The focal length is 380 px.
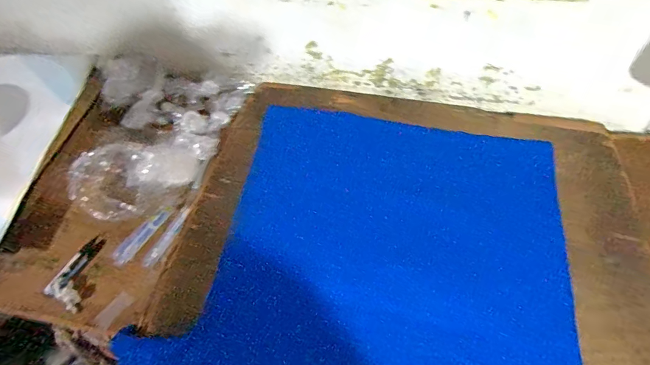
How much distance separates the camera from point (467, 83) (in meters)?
0.800

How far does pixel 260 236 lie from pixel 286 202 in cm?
8.4

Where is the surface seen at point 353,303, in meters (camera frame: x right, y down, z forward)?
(0.058, 0.243, 0.753)

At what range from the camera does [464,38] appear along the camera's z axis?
715mm

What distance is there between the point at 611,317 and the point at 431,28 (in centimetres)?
57.0

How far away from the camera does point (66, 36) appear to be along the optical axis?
1.262 meters

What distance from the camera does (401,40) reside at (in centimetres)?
74.8

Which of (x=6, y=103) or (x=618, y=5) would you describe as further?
(x=6, y=103)

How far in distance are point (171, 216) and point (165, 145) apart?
0.157 metres

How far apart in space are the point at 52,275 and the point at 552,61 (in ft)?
3.355

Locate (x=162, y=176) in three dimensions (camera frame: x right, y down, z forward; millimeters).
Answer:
(-324, -13, 751)

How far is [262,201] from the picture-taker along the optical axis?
2.375 ft

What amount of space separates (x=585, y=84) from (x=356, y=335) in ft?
2.215

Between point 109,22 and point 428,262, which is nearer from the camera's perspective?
point 428,262

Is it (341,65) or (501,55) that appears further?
(341,65)

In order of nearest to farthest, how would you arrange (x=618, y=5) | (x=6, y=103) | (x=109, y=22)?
(x=618, y=5), (x=6, y=103), (x=109, y=22)

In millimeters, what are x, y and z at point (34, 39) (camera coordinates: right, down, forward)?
(-919, -454, 1190)

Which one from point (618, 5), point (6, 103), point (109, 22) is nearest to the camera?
point (618, 5)

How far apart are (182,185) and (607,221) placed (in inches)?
31.55

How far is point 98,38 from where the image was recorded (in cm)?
136.6

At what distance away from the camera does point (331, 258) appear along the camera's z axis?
0.767 m

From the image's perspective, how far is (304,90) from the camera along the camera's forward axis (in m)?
0.954

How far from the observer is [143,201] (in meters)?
0.725
